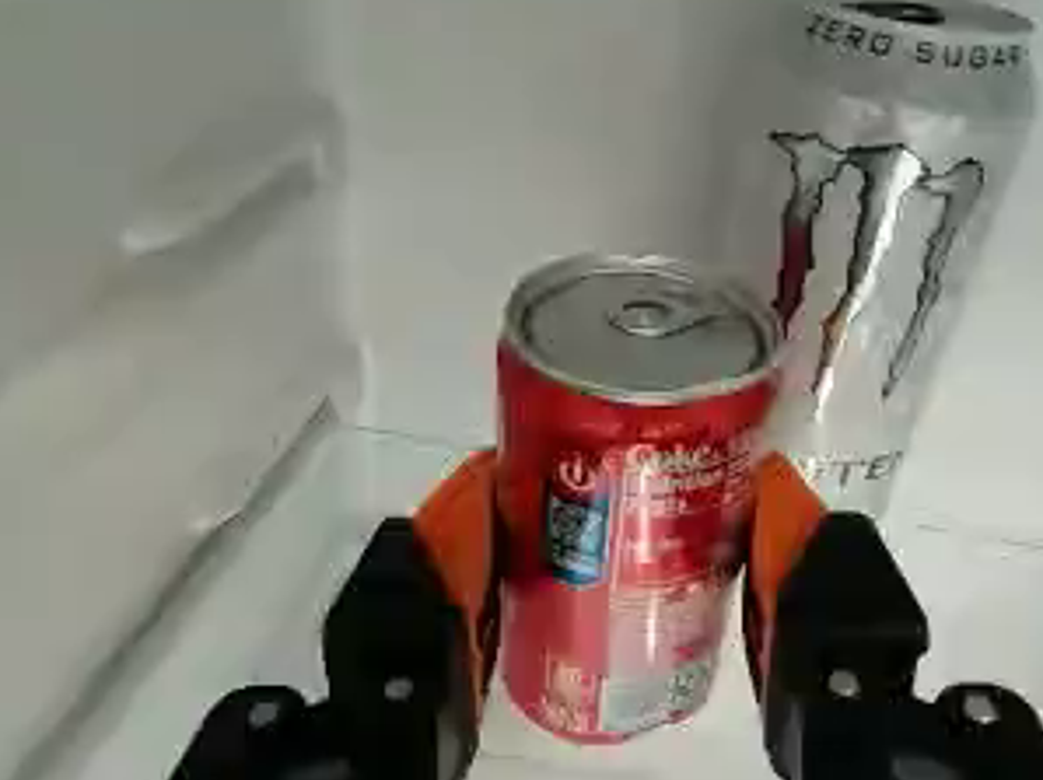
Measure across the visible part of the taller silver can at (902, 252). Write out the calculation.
Physical span: about 5.0 cm
Opposite edges: (777, 214), (974, 275)
Span in pixels = sqrt((974 - 777)^2 + (275 - 214)^2) = 206 px
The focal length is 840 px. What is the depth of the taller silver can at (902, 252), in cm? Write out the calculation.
Depth = focal length * physical span / span in pixels = 840 * 5.0 / 206 = 20.4 cm
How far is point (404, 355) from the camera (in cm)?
29.7
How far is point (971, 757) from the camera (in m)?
0.116
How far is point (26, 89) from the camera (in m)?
0.149
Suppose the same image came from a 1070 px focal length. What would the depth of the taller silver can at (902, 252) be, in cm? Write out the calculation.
Depth = focal length * physical span / span in pixels = 1070 * 5.0 / 206 = 26.0 cm
